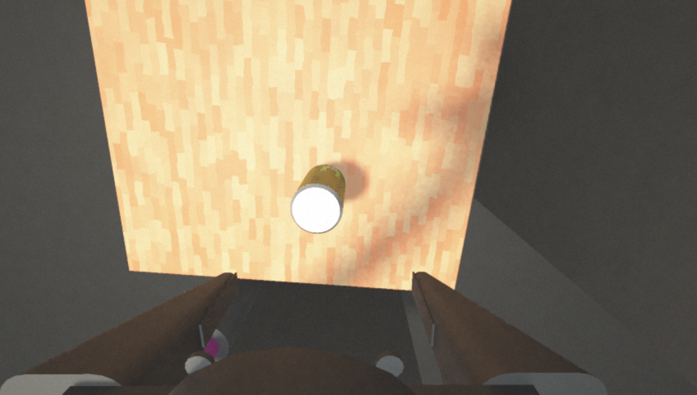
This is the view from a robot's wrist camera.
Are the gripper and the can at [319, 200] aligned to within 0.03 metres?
no
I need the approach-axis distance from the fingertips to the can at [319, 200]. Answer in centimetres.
25.6 centimetres
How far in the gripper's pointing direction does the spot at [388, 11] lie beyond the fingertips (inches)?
14.5 inches
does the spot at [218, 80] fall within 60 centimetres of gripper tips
yes
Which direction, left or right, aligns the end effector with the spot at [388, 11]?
right
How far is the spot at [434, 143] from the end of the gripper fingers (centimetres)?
39.9 centimetres
